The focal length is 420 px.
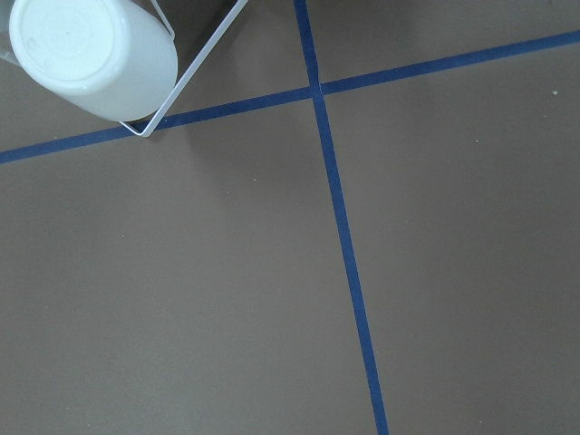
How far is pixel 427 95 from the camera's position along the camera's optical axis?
36.1 cm

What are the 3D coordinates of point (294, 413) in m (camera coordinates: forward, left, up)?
(0.386, -0.004, -0.178)

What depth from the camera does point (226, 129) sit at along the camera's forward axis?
14.46 inches

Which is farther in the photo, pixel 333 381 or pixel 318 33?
pixel 333 381

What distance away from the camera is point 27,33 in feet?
0.65

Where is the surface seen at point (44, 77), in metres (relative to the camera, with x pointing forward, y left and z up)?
(0.204, 0.119, 0.069)

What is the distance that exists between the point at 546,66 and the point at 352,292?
0.835 feet

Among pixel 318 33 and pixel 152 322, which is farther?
pixel 152 322

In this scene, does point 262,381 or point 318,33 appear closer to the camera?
point 318,33

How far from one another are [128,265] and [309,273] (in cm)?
16.3

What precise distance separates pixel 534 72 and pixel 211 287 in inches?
13.23

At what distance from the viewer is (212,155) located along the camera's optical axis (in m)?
0.37

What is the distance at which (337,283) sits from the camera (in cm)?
37.6

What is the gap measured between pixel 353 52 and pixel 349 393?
0.993 ft

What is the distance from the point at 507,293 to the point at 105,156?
37.5cm

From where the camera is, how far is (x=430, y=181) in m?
0.37

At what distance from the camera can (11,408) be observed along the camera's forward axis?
1.287 feet

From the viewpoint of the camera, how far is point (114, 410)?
39.0cm

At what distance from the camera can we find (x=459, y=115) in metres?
0.36

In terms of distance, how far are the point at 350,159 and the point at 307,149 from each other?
38 millimetres

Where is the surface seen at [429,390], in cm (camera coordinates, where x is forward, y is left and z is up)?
(38.2, -12.6, -15.4)
